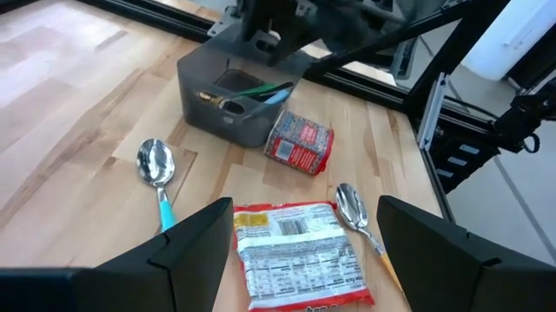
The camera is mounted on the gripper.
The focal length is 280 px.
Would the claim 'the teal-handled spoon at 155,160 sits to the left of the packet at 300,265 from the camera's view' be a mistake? no
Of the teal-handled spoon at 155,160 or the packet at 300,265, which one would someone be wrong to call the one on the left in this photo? the packet
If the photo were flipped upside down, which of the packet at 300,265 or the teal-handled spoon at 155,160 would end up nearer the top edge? the packet
